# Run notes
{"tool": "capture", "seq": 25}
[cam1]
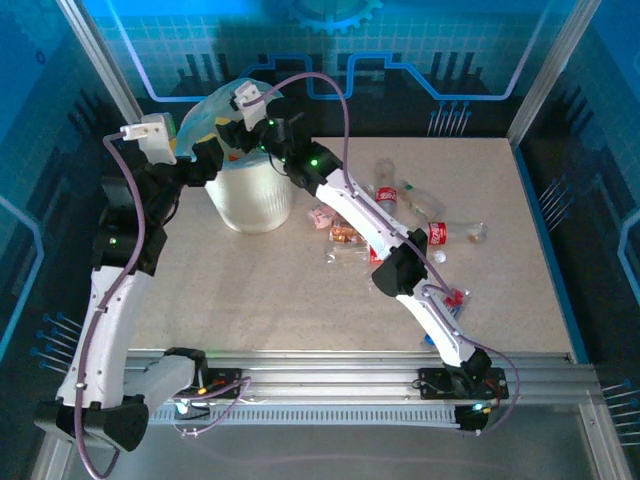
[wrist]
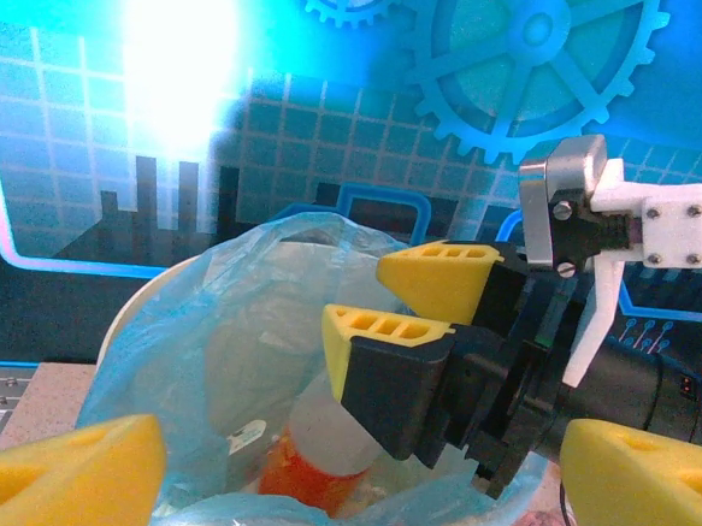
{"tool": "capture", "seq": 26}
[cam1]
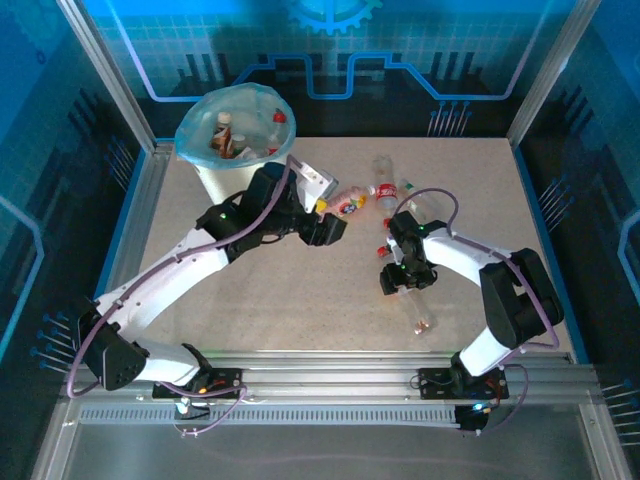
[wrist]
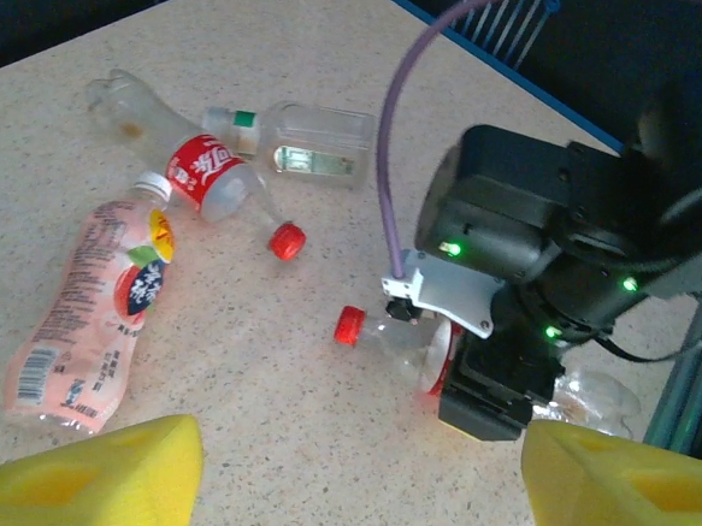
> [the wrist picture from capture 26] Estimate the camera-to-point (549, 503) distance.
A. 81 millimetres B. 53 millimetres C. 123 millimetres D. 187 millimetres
A
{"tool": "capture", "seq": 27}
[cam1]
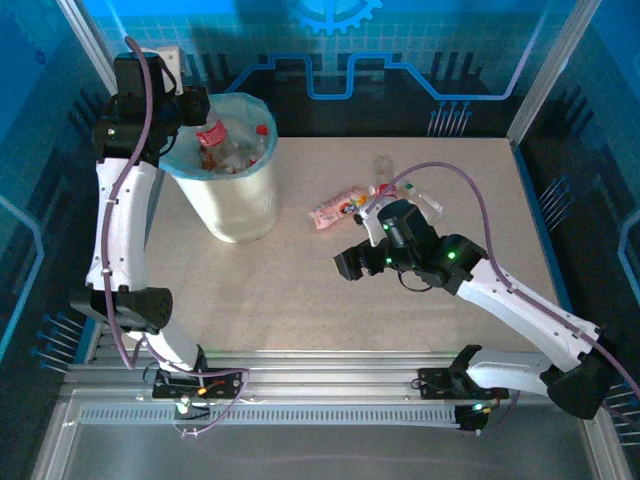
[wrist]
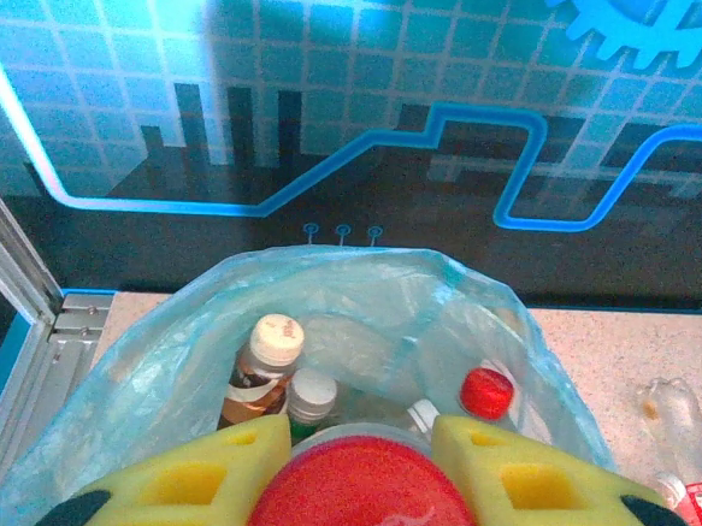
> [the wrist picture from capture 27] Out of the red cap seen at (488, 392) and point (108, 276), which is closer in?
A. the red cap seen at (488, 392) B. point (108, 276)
A
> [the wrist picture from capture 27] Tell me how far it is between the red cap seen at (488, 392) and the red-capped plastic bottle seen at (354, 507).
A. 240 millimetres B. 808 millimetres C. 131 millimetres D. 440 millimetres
A
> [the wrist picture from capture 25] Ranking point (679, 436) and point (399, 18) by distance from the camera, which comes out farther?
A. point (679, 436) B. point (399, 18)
B
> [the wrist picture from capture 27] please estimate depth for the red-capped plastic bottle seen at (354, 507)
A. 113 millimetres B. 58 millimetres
B
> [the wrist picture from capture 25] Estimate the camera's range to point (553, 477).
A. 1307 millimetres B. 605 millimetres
B
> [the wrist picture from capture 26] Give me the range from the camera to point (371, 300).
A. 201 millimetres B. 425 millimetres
B
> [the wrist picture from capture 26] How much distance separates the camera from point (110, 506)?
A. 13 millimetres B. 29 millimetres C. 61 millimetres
C
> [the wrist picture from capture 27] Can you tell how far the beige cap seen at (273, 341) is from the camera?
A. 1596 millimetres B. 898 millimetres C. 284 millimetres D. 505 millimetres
C
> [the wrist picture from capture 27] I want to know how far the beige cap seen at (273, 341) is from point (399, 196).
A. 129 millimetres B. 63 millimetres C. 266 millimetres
C
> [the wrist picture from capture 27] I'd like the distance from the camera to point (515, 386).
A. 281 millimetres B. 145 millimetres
A
